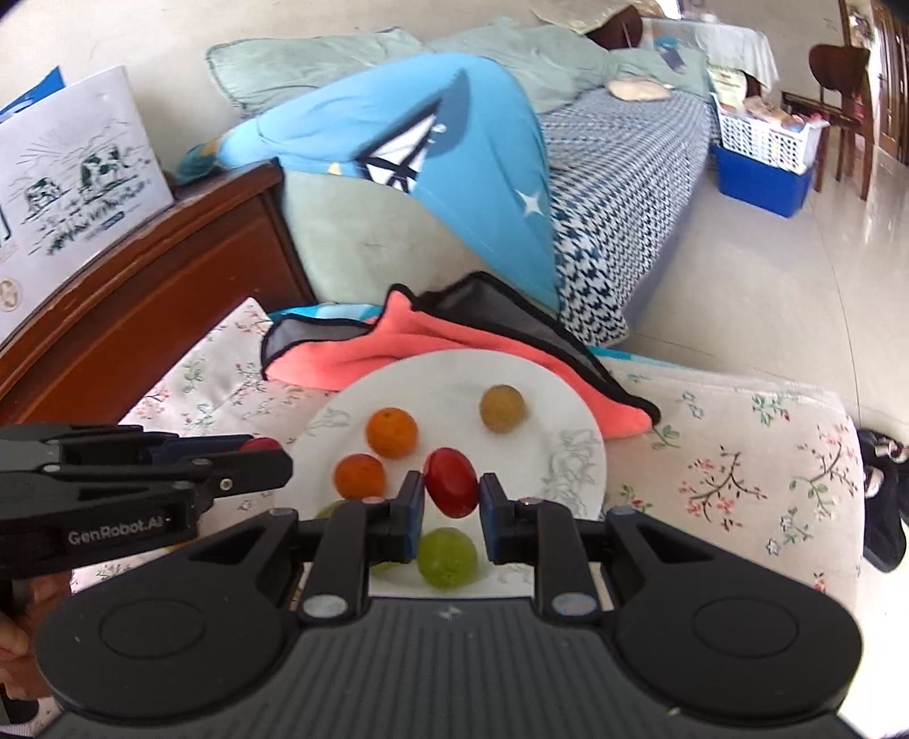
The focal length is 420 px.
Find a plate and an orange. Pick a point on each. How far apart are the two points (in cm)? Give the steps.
Plate: pixel (554, 457), depth ≈ 23.7 cm
Orange: pixel (392, 427), depth ≈ 25.9 cm
Offset across the image ≈ 9.7 cm
Depth offset = 25.9 - 23.7 = 2.2 cm
Distance = sqrt(offset across the image^2 + depth offset^2) = sqrt(9.7^2 + 2.2^2) = 9.9 cm
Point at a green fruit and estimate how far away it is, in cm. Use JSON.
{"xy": [446, 552], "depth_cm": 18.6}
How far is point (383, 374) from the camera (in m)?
0.318
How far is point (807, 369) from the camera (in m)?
0.631
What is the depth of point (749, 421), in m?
0.231
